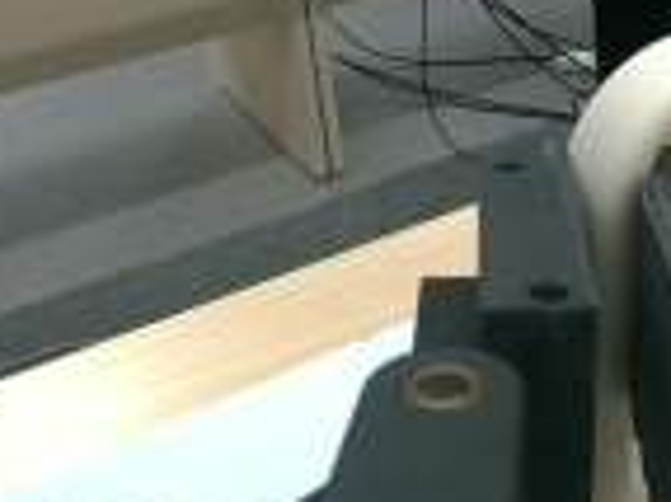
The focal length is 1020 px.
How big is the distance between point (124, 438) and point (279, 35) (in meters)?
1.441

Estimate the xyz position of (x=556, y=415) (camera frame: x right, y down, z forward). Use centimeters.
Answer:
(1.8, 1.3, 8.2)

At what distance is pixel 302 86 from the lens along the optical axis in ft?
6.085

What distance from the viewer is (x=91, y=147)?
2202mm

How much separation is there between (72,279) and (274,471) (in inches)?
56.59

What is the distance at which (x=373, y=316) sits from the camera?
1.693 ft

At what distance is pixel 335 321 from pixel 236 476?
120 mm

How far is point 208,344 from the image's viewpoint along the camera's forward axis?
1.701 ft

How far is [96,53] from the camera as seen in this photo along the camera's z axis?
5.508 feet

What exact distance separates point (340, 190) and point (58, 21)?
56.8cm

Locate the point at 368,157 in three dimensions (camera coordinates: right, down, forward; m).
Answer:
(0.070, -0.183, 1.993)

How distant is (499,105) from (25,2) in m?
0.955

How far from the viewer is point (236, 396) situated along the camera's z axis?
452 mm

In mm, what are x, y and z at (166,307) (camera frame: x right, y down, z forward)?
(-254, 85, 1678)

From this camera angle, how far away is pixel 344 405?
43.9 cm

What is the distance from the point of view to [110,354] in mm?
525

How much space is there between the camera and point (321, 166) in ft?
6.318

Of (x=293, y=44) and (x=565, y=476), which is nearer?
(x=565, y=476)

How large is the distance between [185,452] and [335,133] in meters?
1.511
